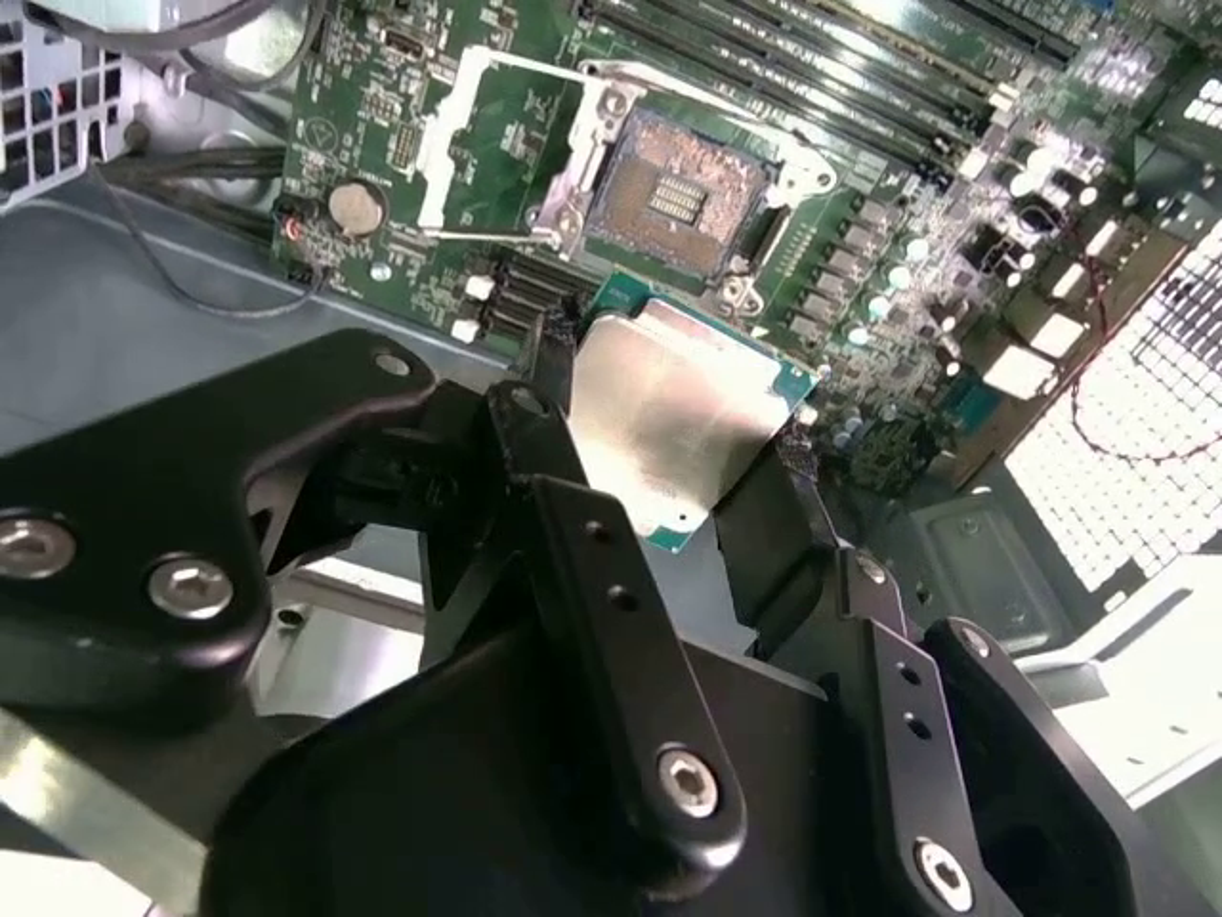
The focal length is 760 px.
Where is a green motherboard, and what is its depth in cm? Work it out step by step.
Location: (842, 176)
Opposite edges: (277, 246), (1135, 246)
Apparent size = 1135 - 277 = 858 px
True size ~ 33.1 cm
Depth = focal length * true size / apparent size = 760 * 33.1 / 858 = 29.3 cm
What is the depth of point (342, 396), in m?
0.094
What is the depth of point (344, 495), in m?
0.103
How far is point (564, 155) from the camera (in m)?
0.281
